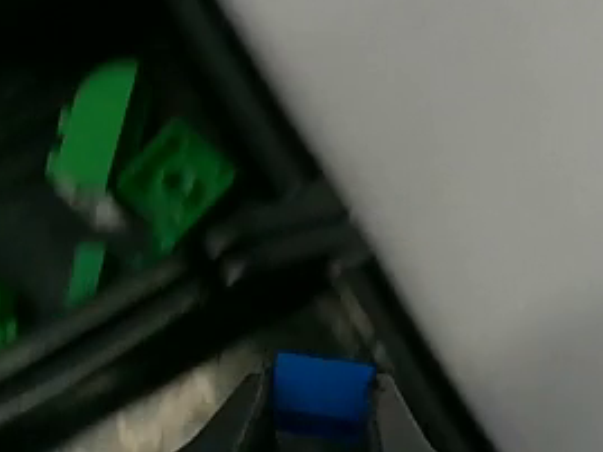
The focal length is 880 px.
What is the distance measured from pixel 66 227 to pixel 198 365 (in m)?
0.075

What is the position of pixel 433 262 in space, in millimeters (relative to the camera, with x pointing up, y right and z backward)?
(-15, 52, -343)

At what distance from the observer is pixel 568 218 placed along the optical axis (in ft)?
1.131

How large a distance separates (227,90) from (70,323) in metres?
0.104

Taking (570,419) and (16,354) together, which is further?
(570,419)

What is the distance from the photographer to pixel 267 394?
5.19 inches

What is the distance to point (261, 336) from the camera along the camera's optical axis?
1.084 feet

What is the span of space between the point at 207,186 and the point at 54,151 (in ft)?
0.182

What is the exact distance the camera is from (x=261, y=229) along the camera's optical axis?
0.897ft

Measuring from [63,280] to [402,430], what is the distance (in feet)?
0.829

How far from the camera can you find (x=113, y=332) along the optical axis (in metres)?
0.261

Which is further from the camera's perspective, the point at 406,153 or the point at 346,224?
the point at 406,153

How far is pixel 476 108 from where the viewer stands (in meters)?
0.355

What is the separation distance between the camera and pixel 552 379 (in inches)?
13.10

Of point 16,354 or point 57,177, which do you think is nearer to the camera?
point 16,354

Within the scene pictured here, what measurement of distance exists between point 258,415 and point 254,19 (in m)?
0.268

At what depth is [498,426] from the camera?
1.083ft

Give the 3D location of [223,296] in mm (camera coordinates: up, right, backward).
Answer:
(-22, -24, -269)

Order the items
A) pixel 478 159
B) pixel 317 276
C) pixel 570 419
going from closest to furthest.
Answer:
1. pixel 317 276
2. pixel 570 419
3. pixel 478 159

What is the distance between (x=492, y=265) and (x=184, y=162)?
0.125 m

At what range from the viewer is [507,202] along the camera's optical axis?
34.7 centimetres

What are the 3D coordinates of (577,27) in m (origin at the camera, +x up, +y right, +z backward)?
(0.081, 0.114, -0.360)

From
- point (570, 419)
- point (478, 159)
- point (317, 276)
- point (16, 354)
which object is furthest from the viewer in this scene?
point (478, 159)
